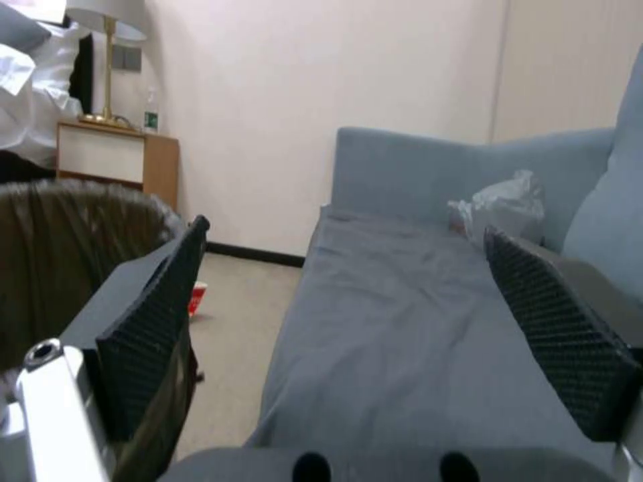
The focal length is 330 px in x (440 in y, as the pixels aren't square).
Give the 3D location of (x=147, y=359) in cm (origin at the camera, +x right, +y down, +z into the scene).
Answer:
(-4.9, 2.5, 9.0)

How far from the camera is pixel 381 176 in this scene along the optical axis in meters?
1.469

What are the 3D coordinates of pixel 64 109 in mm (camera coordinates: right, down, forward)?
(-1121, -432, 1400)

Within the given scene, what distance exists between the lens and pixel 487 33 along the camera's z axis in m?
1.545

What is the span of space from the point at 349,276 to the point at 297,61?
1.288 meters

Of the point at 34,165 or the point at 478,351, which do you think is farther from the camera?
the point at 34,165

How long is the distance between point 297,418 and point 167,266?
0.150m

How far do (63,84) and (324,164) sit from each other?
3.978 ft

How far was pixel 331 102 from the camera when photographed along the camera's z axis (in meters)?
1.583

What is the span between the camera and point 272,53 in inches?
61.24

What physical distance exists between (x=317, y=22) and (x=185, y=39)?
0.631 m

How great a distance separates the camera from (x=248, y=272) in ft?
5.064

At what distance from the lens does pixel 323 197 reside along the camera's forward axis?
65.27 inches

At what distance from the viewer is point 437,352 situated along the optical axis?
306 mm

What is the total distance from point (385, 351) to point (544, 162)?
0.891 metres

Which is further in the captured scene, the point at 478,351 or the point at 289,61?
the point at 289,61

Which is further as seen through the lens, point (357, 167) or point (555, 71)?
point (357, 167)

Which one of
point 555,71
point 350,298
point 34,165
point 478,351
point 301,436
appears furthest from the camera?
point 34,165

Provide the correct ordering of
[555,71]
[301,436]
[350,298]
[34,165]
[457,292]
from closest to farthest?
[301,436] → [350,298] → [457,292] → [555,71] → [34,165]

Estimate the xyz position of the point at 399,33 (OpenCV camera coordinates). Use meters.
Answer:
(0.363, -0.742, 1.539)

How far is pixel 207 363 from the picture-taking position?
0.846 metres

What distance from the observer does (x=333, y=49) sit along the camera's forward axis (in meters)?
1.549

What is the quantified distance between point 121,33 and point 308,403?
1741 millimetres
